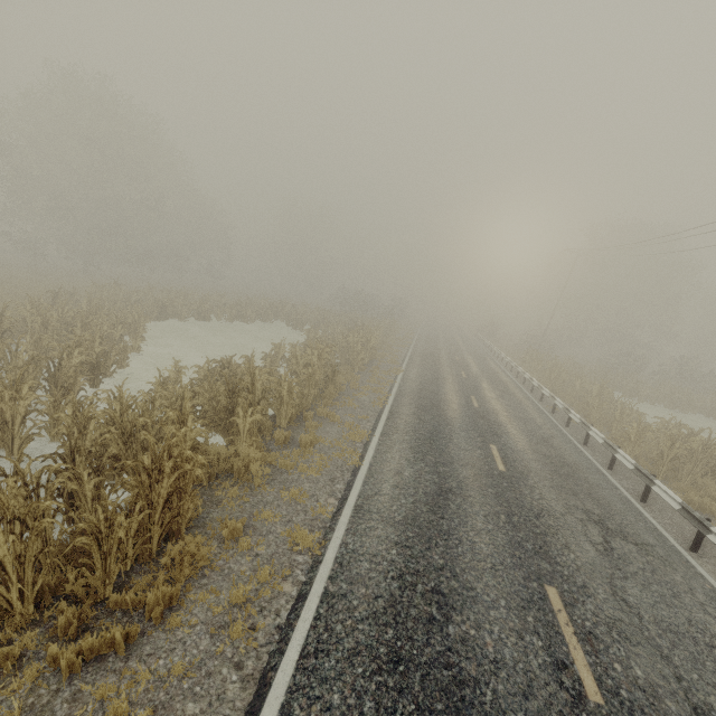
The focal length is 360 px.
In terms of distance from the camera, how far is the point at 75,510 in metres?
5.73

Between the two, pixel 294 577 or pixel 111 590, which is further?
pixel 294 577

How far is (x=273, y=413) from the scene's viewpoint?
1227 centimetres

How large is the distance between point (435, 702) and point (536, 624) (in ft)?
6.87

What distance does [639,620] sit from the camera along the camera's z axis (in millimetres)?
5633

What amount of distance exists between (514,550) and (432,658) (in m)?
2.99

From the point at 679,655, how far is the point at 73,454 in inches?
383

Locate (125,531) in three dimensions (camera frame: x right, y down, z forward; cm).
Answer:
(-326, 244, 503)

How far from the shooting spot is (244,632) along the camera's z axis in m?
4.50

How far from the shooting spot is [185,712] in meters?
3.71

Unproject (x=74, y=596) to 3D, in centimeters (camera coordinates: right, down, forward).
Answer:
(-370, 311, 467)

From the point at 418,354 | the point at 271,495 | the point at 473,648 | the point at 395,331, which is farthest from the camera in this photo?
the point at 395,331

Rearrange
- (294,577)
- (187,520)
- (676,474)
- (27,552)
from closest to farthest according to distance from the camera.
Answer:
(27,552) → (294,577) → (187,520) → (676,474)

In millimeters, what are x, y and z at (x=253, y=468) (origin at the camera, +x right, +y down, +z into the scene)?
(-2170, 2286, 7426)

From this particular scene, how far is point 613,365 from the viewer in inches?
1350

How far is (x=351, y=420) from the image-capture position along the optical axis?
1227 centimetres

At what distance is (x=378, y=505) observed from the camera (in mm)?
7469

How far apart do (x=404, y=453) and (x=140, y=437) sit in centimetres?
642

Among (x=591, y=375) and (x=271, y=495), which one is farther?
(x=591, y=375)

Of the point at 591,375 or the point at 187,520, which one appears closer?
the point at 187,520

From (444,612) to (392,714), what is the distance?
1.60 m

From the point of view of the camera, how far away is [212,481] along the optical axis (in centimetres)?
755
